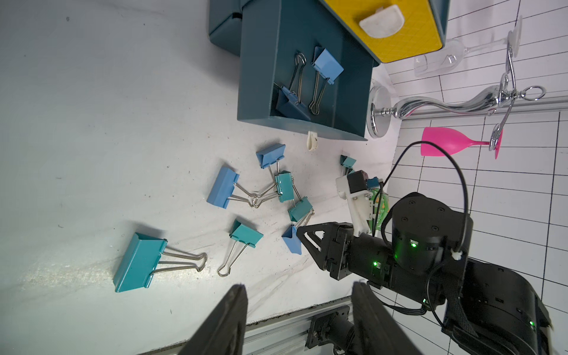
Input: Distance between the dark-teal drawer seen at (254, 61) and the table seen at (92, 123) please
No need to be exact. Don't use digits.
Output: Sixteen centimetres
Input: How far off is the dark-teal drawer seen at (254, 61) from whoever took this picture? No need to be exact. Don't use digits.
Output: Nineteen centimetres
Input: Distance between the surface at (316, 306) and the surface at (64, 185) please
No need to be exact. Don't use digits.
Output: Fifty-four centimetres
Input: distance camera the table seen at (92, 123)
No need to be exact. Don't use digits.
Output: Nineteen centimetres
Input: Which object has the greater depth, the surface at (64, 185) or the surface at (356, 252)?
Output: The surface at (356, 252)
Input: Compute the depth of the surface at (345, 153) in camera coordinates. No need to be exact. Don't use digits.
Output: Fifty-four centimetres
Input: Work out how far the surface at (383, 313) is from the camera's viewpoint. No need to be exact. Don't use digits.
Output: Seven centimetres
